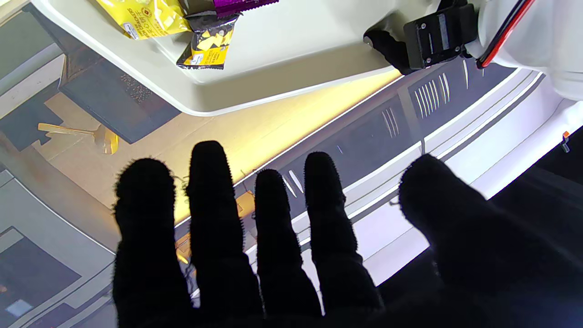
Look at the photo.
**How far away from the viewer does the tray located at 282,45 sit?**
Approximately 0.321 m.

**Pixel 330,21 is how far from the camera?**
Approximately 0.303 m.

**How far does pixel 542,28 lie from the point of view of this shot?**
Approximately 0.166 m.

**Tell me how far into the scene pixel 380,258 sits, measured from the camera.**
Approximately 0.711 m.

